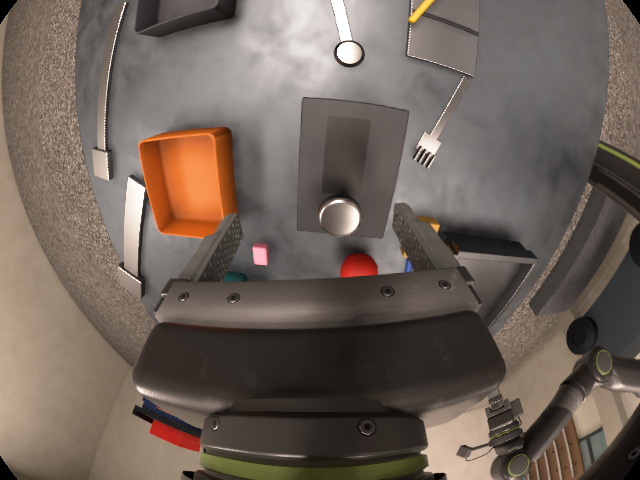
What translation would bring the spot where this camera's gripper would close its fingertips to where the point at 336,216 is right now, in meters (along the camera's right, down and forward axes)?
(0.016, -0.005, 0.027)

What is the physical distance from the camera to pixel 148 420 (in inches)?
45.25

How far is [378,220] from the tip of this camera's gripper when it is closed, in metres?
0.086

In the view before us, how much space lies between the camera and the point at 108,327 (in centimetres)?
270.0

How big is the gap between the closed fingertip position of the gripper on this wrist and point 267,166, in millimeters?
154

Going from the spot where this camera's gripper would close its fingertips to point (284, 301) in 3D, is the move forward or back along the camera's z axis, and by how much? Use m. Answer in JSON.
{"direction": "back", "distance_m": 0.093}

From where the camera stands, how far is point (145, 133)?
0.819 ft

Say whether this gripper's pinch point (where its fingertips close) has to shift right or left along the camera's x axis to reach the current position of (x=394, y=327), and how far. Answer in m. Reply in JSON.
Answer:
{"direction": "right", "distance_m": 0.023}

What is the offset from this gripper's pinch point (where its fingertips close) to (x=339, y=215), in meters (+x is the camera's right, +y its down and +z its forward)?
(0.019, -0.006, 0.027)

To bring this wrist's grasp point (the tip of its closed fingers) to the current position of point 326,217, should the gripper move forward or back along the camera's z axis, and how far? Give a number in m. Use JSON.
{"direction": "forward", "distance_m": 0.028}

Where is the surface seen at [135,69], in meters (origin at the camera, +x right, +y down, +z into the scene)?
(-0.263, -0.243, 0.191)

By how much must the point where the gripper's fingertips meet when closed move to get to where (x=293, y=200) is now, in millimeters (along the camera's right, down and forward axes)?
(-32, -38, 142)

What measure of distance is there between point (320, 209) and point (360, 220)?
0.114 ft

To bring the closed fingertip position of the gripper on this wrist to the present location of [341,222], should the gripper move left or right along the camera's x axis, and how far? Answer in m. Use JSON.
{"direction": "right", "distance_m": 0.021}

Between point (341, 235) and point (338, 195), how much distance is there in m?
0.035

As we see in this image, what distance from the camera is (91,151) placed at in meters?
0.257

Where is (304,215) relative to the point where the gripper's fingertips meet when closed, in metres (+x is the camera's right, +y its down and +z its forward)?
(-0.012, -0.009, 0.063)

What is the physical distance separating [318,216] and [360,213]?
0.035 metres

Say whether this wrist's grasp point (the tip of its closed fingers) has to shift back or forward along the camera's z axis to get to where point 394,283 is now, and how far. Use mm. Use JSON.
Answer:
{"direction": "back", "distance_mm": 90}

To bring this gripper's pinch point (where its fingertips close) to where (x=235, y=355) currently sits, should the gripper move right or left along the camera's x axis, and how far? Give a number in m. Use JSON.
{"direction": "left", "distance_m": 0.019}
